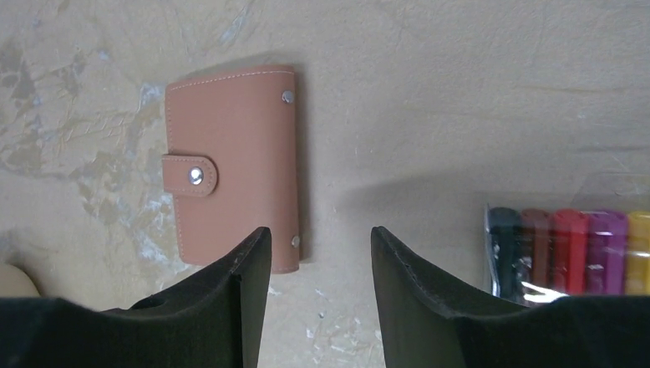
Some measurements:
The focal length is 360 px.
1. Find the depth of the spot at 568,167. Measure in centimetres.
15.1cm
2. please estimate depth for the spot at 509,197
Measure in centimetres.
16.0cm
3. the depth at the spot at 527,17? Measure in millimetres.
153mm
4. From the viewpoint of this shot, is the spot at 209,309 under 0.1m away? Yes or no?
yes
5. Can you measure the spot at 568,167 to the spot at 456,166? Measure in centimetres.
4.5cm
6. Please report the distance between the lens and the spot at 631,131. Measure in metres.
0.143m
